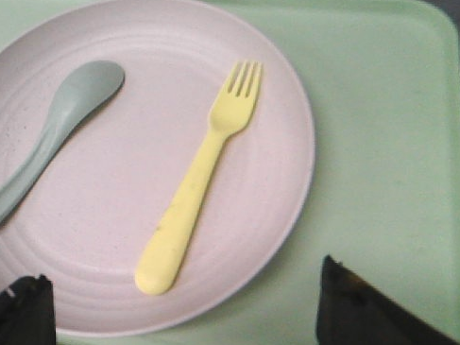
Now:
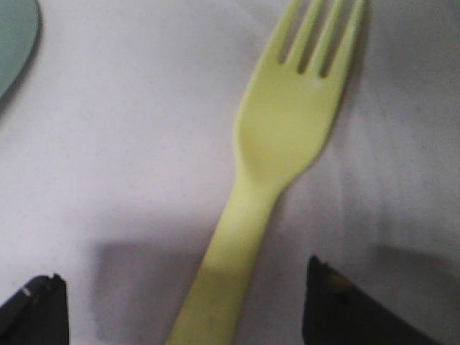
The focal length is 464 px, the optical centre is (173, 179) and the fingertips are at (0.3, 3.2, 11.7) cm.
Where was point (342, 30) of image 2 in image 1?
[253, 79]
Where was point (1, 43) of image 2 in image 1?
[107, 81]
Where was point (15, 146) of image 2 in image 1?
[105, 124]
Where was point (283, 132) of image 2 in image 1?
[229, 114]
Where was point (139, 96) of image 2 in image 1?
[166, 106]
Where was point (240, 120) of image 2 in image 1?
[211, 109]
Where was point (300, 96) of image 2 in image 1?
[237, 104]
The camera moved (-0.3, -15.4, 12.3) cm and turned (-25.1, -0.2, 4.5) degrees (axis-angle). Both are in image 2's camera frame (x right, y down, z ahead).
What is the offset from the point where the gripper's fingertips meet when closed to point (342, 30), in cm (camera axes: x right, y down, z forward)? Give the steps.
In image 1: (253, 79)
Lens distortion: small
With the camera's turn undone = (253, 79) rotated by (25.1, 0.2, -4.5) degrees = (254, -182)
Disparity in y = -182 - 30 = -212 px
Pixels from centre = -182 - 179 = -361 px
Depth = (focal length * move down - pixels from centre * move ahead) / disparity = (464 * (-15.4) - (-361) * 12.3) / (-212) = (-7145.6 - (-4440.3)) / (-212) = -2705.3 / (-212) = 12.8 cm
Right of the camera = (x - centre x) * depth / focal length = (342 - 173) * 12.8 / 464 = 4.7 cm
Down from the camera = (y - centre y) * depth / focal length = (30 - 179) * 12.8 / 464 = -4.1 cm
From the fingertips = (right, down, depth) - fingertips = (4.7, -4.1, 12.8) - (0.3, 3.2, 11.7) = (4.4, -7.3, 1.1) cm
Between the fingers? no
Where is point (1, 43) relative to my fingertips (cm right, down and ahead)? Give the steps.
In image 1: (107, 81)
Lens distortion: small
With the camera's turn undone = (107, 81) rotated by (25.1, 0.2, -4.5) degrees = (76, -163)
Disparity in y = -163 - 43 = -206 px
Pixels from centre = -163 - 179 = -342 px
Depth = (focal length * move down - pixels from centre * move ahead) / disparity = (464 * (-15.4) - (-342) * 12.3) / (-206) = (-7145.6 - (-4206.6)) / (-206) = -2939 / (-206) = 14.3 cm
Right of the camera = (x - centre x) * depth / focal length = (1 - 173) * 14.3 / 464 = -5.3 cm
Down from the camera = (y - centre y) * depth / focal length = (43 - 179) * 14.3 / 464 = -4.2 cm
From the fingertips = (right, down, depth) - fingertips = (-5.3, -4.2, 14.3) - (0.3, 3.2, 11.7) = (-5.6, -7.4, 2.6) cm
Between the fingers? no
